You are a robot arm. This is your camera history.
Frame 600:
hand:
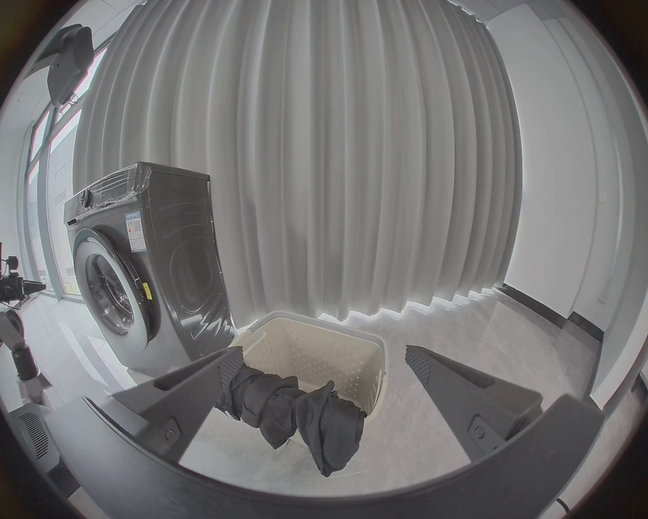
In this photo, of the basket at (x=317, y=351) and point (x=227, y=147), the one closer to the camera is the basket at (x=317, y=351).
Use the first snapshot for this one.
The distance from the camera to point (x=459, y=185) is 87.7 cm.
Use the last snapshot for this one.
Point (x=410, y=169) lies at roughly 80.0 cm from the camera.
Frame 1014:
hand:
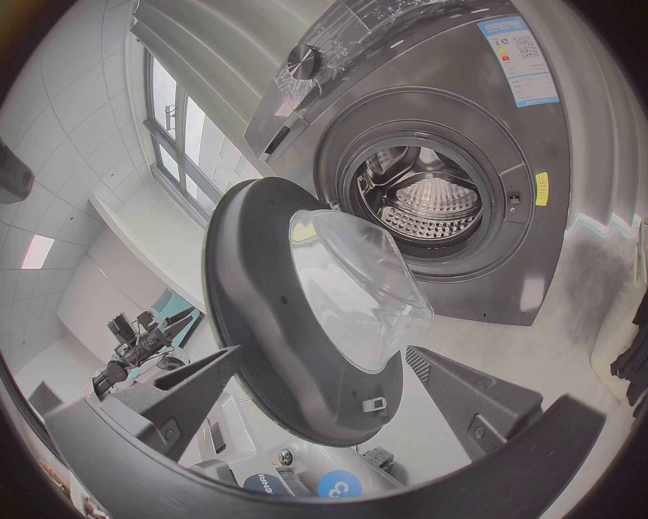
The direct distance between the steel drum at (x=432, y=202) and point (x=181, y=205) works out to 410.5 cm.
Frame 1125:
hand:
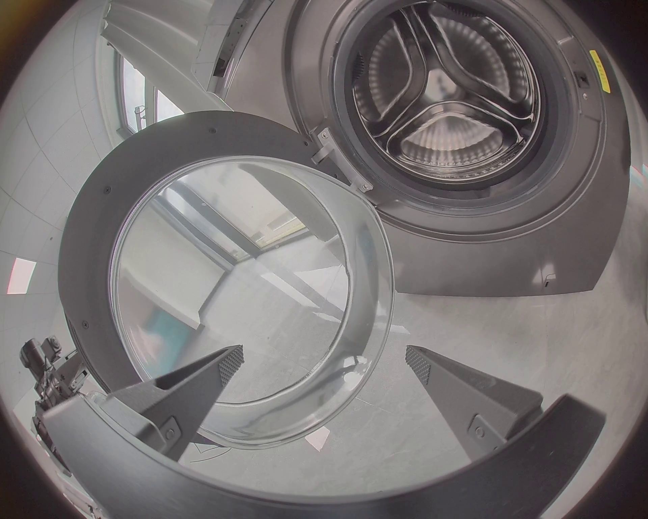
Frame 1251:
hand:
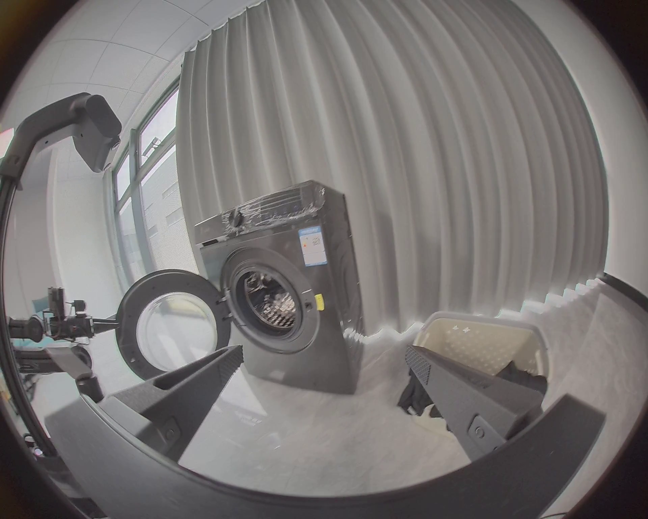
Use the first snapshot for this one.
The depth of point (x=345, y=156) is 72.2 cm.
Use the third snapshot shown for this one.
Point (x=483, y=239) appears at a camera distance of 24.5 cm.
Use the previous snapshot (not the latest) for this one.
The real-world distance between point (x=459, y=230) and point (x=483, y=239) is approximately 4.8 cm.
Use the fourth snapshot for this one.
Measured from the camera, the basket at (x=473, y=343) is 46.0 cm away.
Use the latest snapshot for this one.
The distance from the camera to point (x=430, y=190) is 73.0 cm.
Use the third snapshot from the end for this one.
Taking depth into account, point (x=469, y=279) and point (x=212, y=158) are 247.3 cm apart.
